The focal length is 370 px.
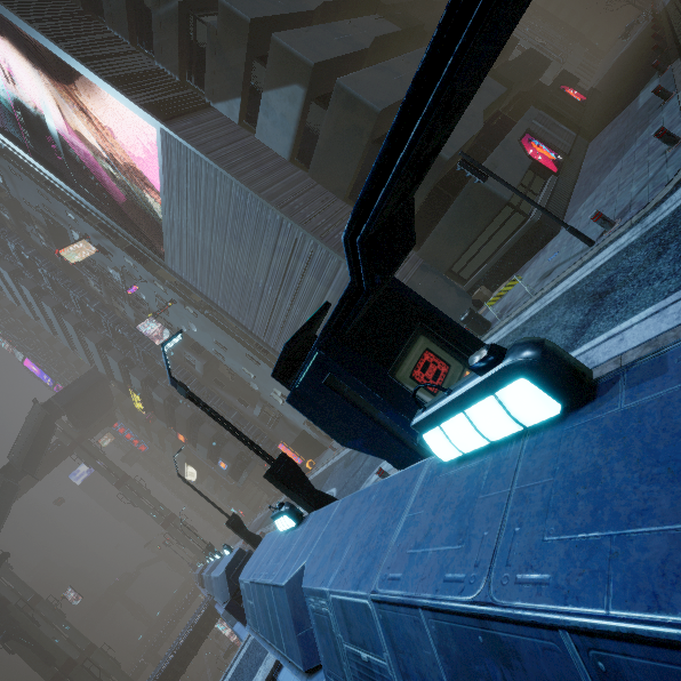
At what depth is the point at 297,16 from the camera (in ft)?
50.0

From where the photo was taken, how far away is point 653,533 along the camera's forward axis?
3.93 ft

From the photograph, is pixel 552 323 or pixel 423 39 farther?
pixel 423 39

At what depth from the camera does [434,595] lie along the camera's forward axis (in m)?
1.93

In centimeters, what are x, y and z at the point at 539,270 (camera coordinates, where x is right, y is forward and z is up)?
(623, 1160, 220)

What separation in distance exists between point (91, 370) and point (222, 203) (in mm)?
38401

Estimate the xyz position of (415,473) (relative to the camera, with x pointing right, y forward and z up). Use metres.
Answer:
(0.67, 3.33, -1.20)

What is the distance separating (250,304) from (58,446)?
53704 millimetres

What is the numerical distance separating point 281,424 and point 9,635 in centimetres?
3123

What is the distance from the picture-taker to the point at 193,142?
1478cm

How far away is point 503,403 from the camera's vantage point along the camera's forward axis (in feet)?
7.02

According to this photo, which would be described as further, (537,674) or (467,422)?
(467,422)

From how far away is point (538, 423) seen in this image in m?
2.14

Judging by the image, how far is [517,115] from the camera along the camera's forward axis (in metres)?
23.2

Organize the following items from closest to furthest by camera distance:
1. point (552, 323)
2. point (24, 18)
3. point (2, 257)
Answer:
point (552, 323), point (24, 18), point (2, 257)

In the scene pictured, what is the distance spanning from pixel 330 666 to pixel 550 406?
3.36 m

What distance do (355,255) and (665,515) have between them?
2742 millimetres

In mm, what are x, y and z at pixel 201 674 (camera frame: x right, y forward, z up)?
(-27999, 73349, -67129)

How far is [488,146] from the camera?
1789 centimetres

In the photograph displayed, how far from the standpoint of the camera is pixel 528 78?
2536 centimetres

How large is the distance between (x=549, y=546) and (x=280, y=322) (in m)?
18.2

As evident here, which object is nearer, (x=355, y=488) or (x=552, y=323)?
(x=552, y=323)

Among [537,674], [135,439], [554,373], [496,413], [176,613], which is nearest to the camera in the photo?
[537,674]
